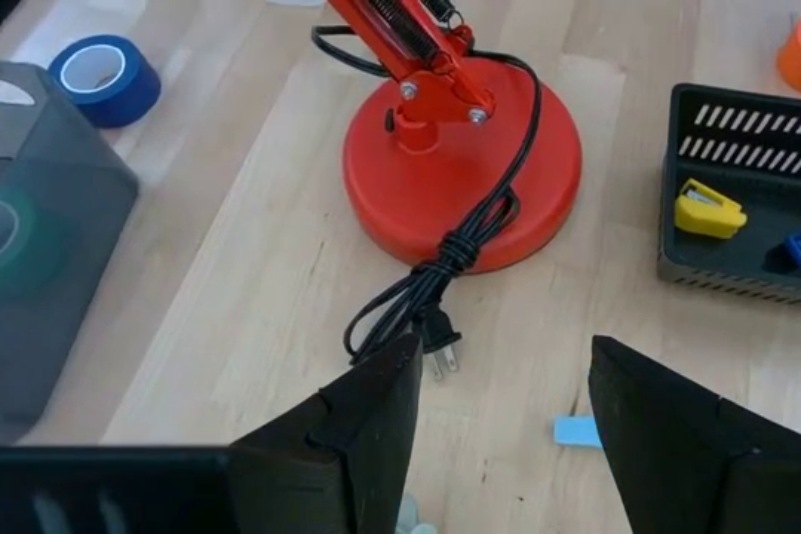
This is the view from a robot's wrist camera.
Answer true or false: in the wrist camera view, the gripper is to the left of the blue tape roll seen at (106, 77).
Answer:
False.
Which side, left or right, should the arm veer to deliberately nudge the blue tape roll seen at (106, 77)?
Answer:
Left.
